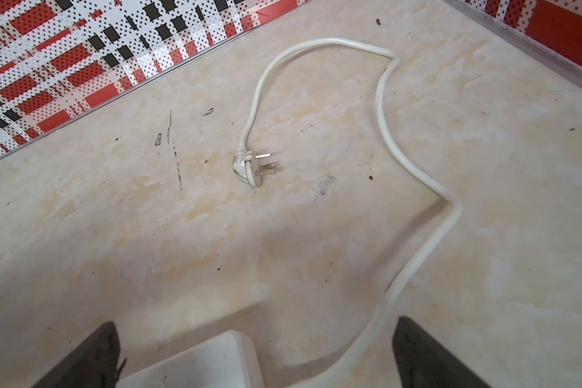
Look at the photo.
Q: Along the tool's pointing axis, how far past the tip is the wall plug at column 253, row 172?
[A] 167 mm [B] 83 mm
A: A
